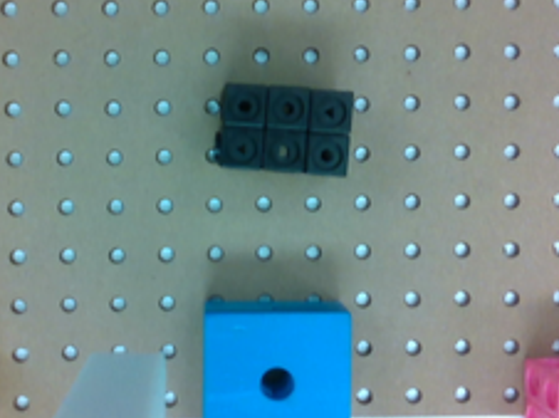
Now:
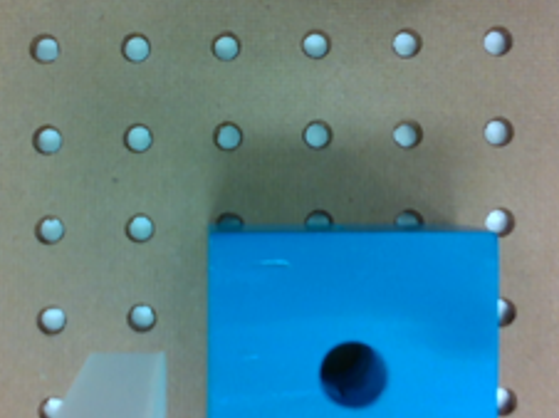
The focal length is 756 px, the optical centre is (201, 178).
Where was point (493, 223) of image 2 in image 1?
[360, 300]
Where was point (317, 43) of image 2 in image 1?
[264, 202]
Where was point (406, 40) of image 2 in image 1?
[313, 201]
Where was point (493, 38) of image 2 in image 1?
[360, 200]
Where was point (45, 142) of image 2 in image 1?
[115, 256]
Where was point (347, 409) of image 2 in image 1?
[274, 401]
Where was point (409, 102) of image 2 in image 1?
[314, 235]
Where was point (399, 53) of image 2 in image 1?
[309, 208]
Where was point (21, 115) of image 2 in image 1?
[102, 242]
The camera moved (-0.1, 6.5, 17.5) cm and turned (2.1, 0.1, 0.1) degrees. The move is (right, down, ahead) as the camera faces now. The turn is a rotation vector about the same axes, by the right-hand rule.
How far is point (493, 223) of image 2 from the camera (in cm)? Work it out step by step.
Match in image 1: (360, 300)
Lens distortion: small
Corrected for the turn = (360, 300) rotated by (-2.1, -0.1, -0.1) degrees = (360, 328)
Parallax in x = 360 - 493 = -133 px
Pixels from centre = 360 - 201 = 159 px
Depth = (focal length * move right - pixels from centre * move ahead) / parallax = (756 * (-0.1) - 159 * 17.5) / (-133) = (-75.6 - 2782.5) / (-133) = -2858.1 / (-133) = 21.5 cm
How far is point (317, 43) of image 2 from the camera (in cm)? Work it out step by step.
Match in image 1: (264, 202)
Lens distortion: small
Corrected for the turn = (264, 202) rotated by (-2.1, -0.1, -0.1) degrees = (263, 230)
Parallax in y = 230 - 43 = 187 px
Pixels from centre = 230 - 178 = 52 px
Depth = (focal length * move down - pixels from centre * move ahead) / parallax = (756 * 6.5 - 52 * 17.5) / 187 = (4914 - 910) / 187 = 4004 / 187 = 21.4 cm
